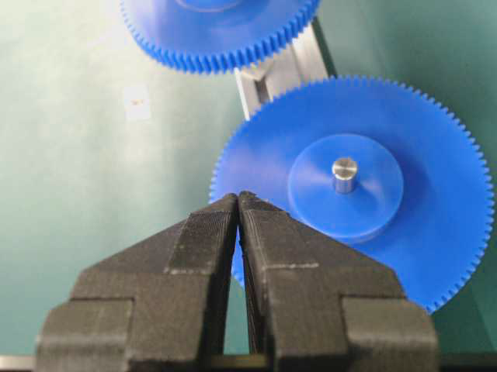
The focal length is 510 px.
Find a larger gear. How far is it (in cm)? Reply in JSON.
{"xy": [432, 235], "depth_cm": 25.8}
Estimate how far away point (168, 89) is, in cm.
39.0
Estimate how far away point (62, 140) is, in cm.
38.9
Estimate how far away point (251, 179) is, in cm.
28.6
